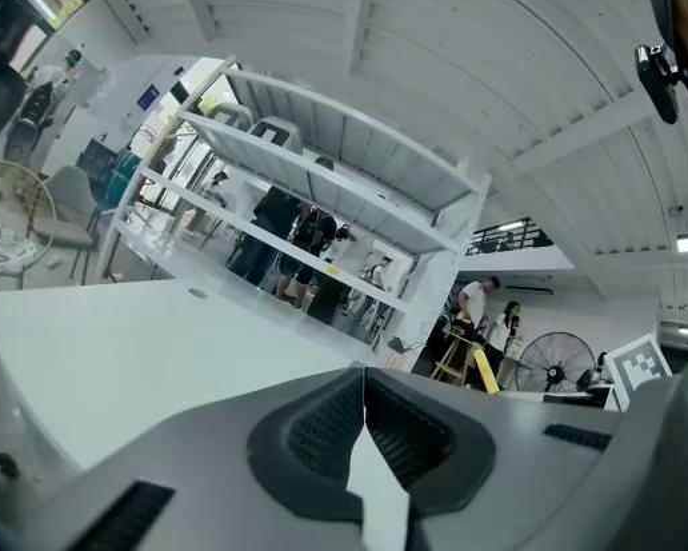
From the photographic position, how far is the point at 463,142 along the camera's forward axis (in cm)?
159.6

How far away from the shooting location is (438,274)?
1205 millimetres

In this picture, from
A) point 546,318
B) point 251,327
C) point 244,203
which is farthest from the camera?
point 244,203

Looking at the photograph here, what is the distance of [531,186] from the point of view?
1.669 metres

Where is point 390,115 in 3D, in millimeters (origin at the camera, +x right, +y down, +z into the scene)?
(439, -1642, 1700)

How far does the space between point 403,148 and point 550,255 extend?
3823 millimetres

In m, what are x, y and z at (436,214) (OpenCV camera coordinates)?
(0.829, -0.556, 1.658)

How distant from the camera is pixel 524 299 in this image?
3.828 meters

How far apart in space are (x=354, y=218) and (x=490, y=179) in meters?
1.028

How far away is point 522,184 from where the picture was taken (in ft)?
5.478

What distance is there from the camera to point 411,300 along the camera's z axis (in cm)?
143.3

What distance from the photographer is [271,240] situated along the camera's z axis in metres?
0.985

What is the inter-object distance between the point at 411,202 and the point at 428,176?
16.71 inches

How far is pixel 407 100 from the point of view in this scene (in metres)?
1.580

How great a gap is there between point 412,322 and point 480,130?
6.881ft

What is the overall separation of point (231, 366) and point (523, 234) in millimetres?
5533

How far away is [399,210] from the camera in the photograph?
40.10 inches

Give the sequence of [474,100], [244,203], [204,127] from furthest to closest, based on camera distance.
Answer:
[244,203]
[474,100]
[204,127]

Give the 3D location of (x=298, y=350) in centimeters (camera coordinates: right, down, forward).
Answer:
(-13.6, 21.8, 57.0)

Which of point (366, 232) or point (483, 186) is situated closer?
point (483, 186)

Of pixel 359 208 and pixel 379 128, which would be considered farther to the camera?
pixel 359 208

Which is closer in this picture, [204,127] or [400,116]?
[204,127]

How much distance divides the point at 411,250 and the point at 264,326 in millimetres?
1312
